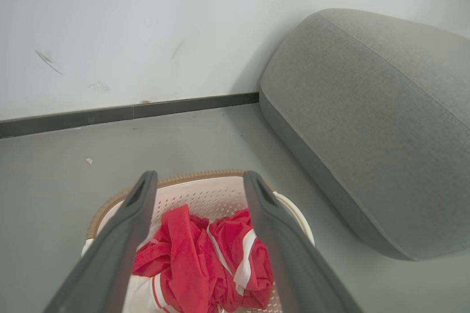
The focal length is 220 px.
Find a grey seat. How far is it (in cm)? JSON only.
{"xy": [376, 80], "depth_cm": 39.3}
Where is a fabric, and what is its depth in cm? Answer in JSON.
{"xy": [198, 283], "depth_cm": 26.9}
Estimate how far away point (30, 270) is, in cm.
34.4
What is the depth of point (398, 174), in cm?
37.9
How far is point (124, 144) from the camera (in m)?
0.548
